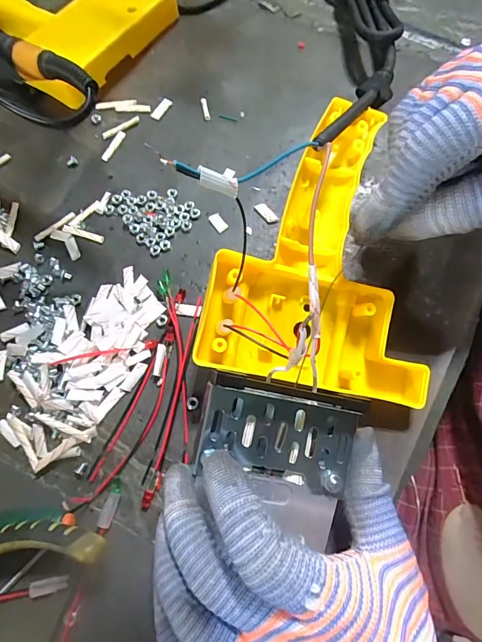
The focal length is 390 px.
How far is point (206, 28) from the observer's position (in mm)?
327

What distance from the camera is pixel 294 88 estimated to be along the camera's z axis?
300 millimetres

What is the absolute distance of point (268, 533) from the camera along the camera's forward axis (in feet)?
0.471

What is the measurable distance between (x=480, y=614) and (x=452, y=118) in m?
0.336

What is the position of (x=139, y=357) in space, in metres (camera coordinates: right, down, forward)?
(-0.063, 0.023, 0.242)

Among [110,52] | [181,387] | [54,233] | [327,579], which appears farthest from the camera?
[110,52]

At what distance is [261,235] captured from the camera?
26.6 cm

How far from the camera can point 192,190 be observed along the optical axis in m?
0.277

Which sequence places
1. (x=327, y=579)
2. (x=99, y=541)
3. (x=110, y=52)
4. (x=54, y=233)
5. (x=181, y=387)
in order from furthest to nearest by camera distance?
(x=110, y=52), (x=54, y=233), (x=181, y=387), (x=99, y=541), (x=327, y=579)

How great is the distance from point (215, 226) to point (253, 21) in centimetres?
19.5

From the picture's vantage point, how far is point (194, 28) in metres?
0.328

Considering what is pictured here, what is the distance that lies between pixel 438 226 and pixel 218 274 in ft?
0.366

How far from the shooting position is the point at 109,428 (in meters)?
0.235

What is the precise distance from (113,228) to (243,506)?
205 mm

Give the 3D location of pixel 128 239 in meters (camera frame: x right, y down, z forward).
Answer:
(-0.077, -0.056, 0.271)

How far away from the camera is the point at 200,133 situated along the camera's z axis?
0.294 metres

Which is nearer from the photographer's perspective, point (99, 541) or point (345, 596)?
point (345, 596)

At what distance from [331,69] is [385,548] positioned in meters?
0.323

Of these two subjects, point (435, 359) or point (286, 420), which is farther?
point (435, 359)

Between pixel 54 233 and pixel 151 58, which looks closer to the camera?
pixel 54 233

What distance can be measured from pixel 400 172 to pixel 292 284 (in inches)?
3.16

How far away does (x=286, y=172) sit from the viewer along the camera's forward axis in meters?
0.279

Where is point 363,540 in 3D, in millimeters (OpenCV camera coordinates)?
(57, 101, 181)
